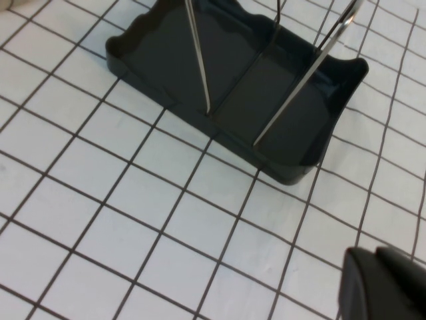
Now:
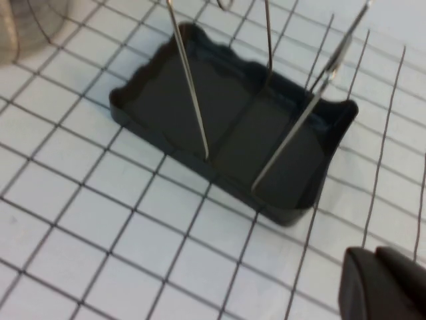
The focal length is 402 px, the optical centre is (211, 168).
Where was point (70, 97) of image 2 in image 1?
[64, 45]
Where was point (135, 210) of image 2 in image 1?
[131, 163]
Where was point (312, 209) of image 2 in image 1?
[315, 168]
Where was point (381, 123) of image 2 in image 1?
[390, 84]
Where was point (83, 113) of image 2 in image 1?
[78, 63]
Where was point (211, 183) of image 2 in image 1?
[211, 139]
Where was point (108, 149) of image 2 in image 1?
[104, 101]
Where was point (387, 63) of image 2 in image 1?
[398, 25]
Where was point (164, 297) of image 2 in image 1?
[159, 248]
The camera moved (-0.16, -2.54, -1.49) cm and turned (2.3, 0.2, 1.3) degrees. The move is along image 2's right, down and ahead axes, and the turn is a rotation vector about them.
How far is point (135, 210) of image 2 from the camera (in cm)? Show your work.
Same point in image 1: (131, 163)
Lens distortion: small
Without the rotation = (131, 163) rotated by (-2.3, -0.2, -1.3) degrees = (130, 181)
Parallax in y = 181 - 210 = -29 px
Pixels from centre = 181 - 168 = 13 px
Depth = (focal length × move down - pixels from centre × move ahead) / parallax = (402 × (-2.54) - 13 × (-1.49)) / (-29) = (-1021.08 - (-19.37)) / (-29) = -1001.71 / (-29) = 34.5 cm
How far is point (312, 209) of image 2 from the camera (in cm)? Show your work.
Same point in image 1: (315, 168)
Lens distortion: small
Without the rotation = (315, 168) rotated by (-2.3, -0.2, -1.3) degrees = (314, 182)
Parallax in y = 182 - 209 = -27 px
Pixels from centre = 182 - 168 = 14 px
Depth = (focal length × move down - pixels from centre × move ahead) / parallax = (402 × (-2.54) - 14 × (-1.49)) / (-27) = (-1021.08 - (-20.86)) / (-27) = -1000.22 / (-27) = 37.0 cm
